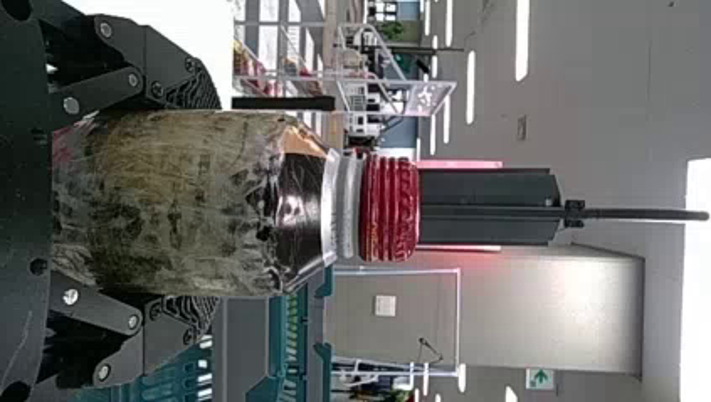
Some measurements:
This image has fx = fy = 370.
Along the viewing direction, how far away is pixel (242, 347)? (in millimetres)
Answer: 295 millimetres.
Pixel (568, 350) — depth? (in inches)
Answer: 86.5 inches.
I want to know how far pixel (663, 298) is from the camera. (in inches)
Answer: 79.4 inches.
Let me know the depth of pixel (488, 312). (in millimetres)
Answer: 2239 millimetres.
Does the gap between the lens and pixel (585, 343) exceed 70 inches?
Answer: Yep.
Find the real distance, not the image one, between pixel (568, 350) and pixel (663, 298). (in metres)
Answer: 0.588 metres.
